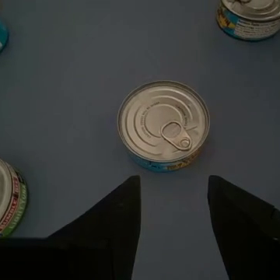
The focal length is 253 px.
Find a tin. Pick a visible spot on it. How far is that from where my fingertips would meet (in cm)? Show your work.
Where the fingertips would meet: pixel (174, 185), depth ≈ 10.9 cm
Tin: pixel (164, 124), depth ≈ 23.5 cm
Forward = object depth − fingertip depth = 23.5 − 10.9 = 12.6 cm
Right of the fingertips ≈ 0.2 cm
Down from the fingertips ≈ -3.5 cm
Total distance = √(forward² + right² + down²) = √(12.6² + 0.2² + (-3.5)²) = 13.1 cm
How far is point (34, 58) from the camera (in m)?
0.315
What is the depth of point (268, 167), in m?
0.244
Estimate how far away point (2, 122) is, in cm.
28.0
